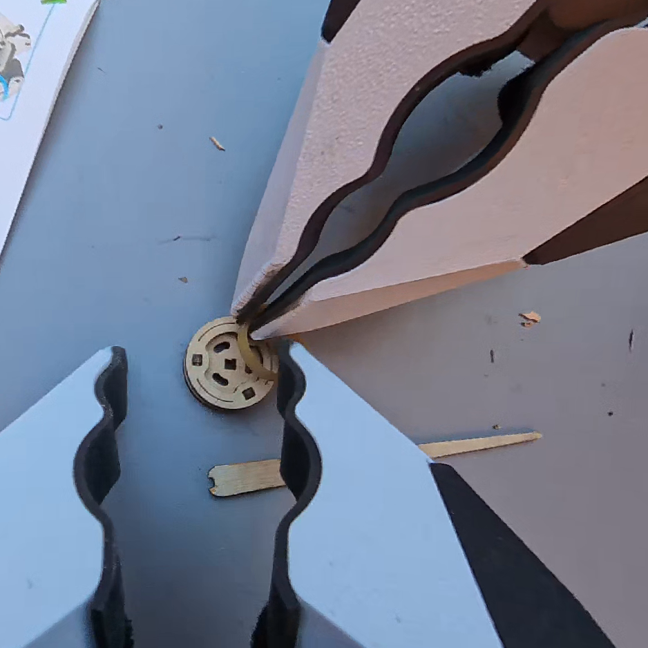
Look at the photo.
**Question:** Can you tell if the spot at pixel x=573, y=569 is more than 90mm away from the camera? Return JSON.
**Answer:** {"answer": true}

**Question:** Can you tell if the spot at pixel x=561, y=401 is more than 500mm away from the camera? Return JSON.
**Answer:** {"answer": false}

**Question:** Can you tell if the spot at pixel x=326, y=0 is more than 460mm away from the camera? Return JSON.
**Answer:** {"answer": false}

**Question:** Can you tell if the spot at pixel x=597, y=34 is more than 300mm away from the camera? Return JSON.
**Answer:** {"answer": false}

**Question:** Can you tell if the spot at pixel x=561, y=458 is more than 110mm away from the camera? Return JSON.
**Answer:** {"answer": true}

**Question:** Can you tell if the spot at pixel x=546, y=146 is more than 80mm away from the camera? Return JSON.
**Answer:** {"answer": true}

